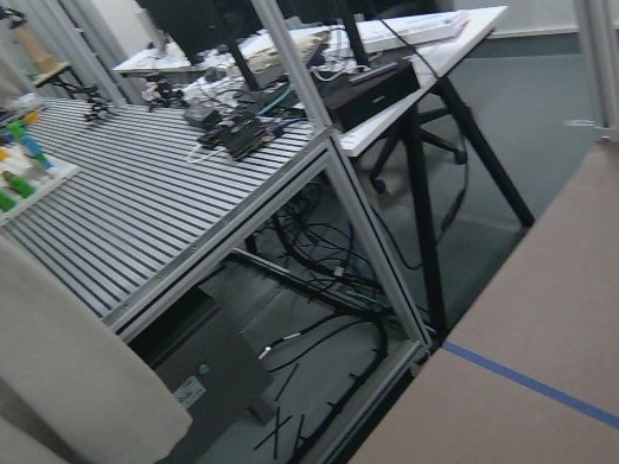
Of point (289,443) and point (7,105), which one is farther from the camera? point (7,105)
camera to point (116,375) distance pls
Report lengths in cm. 91
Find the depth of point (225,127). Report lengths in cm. 133
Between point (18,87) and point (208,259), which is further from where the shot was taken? point (18,87)
